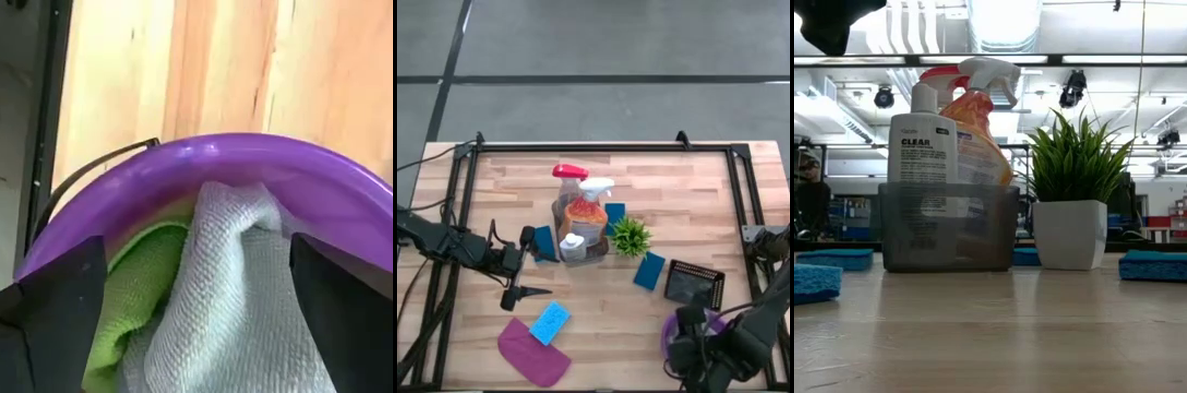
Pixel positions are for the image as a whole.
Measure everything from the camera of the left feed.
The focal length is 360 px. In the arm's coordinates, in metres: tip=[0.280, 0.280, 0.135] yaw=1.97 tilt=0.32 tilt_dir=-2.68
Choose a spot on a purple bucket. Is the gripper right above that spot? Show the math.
Purple bucket: at (348, 202)
Spot straight below the gripper: (203, 246)
Error right in the image ≈ 0.054 m
Error up in the image ≈ 0.015 m
Image right, in the arm's axes = (cos(yaw), sin(yaw)) = (cos(1.97), sin(1.97)) = (-0.389, 0.921)
Image up, in the arm's axes = (-sin(yaw), cos(yaw)) = (-0.921, -0.389)
Move = error right · image right + error up · image up = 0.054 · (-0.389, 0.921) + 0.015 · (-0.921, -0.389) = (-0.035, 0.044) m
Goal = tip + move = (0.280, 0.280) + (-0.035, 0.044) = (0.245, 0.324) m
Distance to move = √((-0.035)² + 0.044²) = 0.056 m
Lined up (within 0.02 m)? 0.056 ≥ 0.02, so no
